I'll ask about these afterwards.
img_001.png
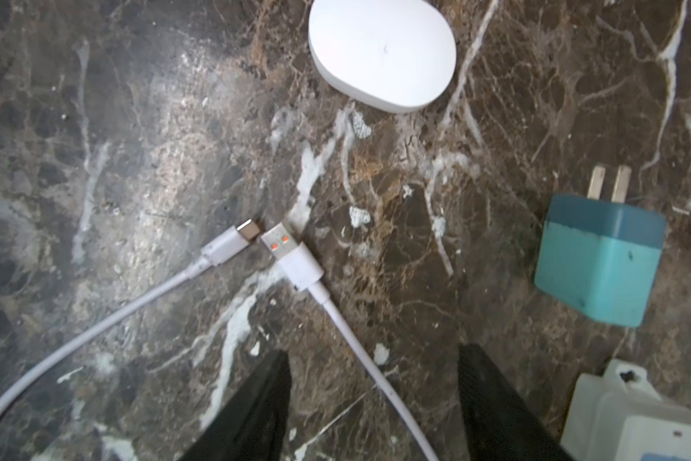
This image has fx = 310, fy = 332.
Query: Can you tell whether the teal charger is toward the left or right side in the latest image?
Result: Right
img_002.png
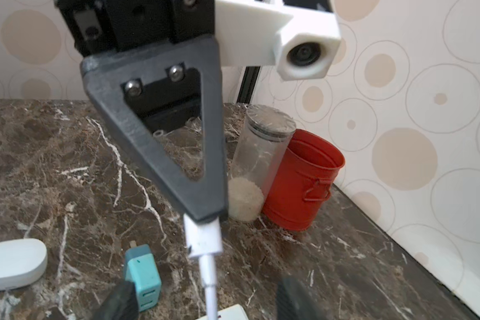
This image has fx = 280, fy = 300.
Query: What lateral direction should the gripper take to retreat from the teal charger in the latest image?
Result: Right
